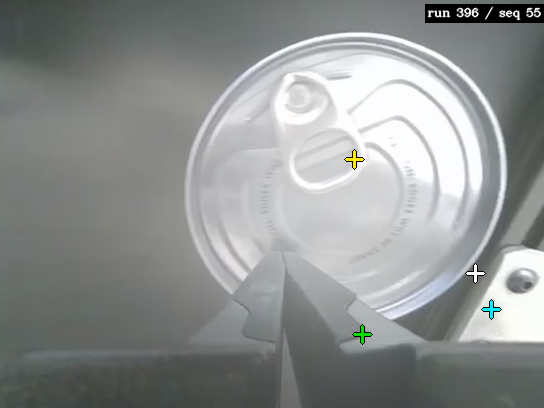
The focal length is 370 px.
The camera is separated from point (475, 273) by 5.3 inches.
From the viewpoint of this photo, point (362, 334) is 2.4 inches away.
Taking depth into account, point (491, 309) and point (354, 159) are 2.9 inches apart.
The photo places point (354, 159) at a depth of 4.6 inches.
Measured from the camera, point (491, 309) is 5.2 inches away.
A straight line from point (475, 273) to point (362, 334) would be 3.7 inches long.
